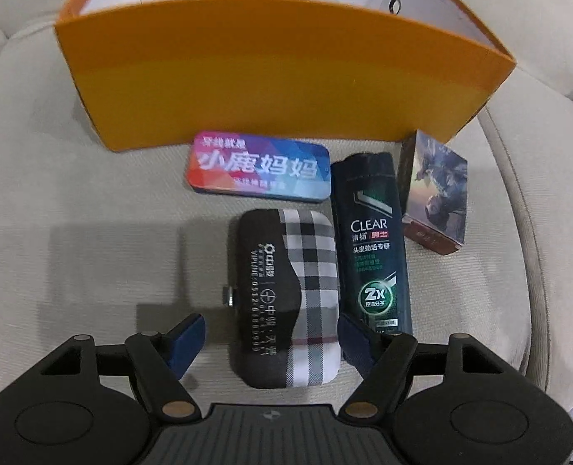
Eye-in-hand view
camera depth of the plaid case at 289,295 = 16.0 cm
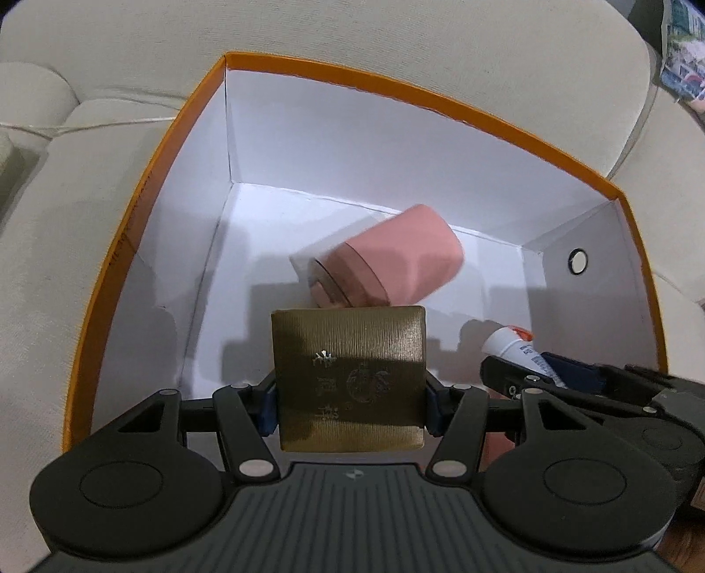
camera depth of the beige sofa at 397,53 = 27.9 cm
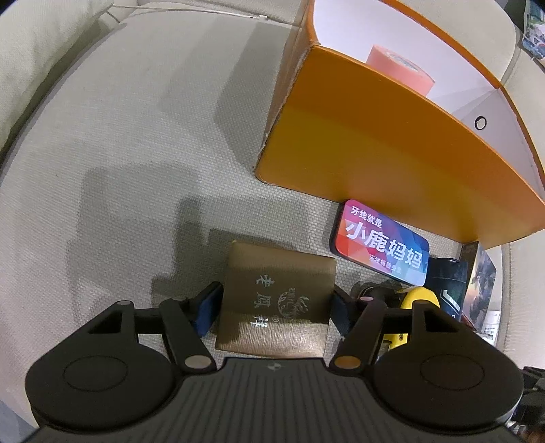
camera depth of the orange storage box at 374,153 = 13.8 cm
